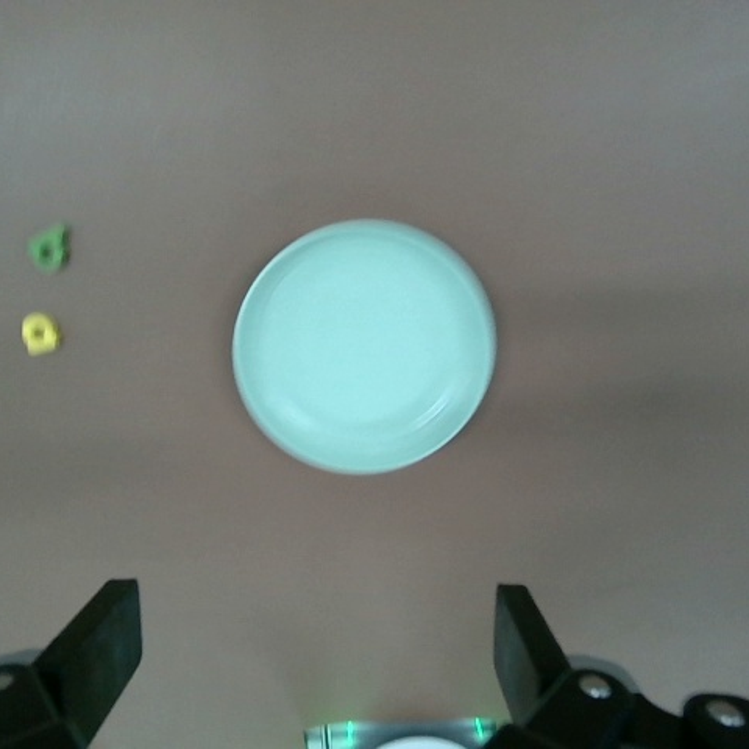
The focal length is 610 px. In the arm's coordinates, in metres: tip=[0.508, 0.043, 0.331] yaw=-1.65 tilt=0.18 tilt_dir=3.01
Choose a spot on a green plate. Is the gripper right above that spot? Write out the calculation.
Green plate: pixel (362, 345)
Spot straight below the gripper: (348, 333)
Error right in the picture ≈ 0.011 m
Error up in the picture ≈ -0.010 m
Picture right, in the arm's axes = (cos(yaw), sin(yaw)) = (cos(-1.65), sin(-1.65)) = (-0.079, -0.997)
Picture up, in the arm's axes = (-sin(yaw), cos(yaw)) = (0.997, -0.079)
Move = error right * picture right + error up * picture up = 0.011 * (-0.079, -0.997) + (-0.010) * (0.997, -0.079) = (-0.011, -0.010) m
Target = tip + move = (0.508, 0.043) + (-0.011, -0.010) = (0.497, 0.033) m
Length of the move = sqrt((-0.011)^2 + (-0.010)^2) = 0.015 m
Lined up (within 0.02 m)? 0.015 < 0.02, so yes
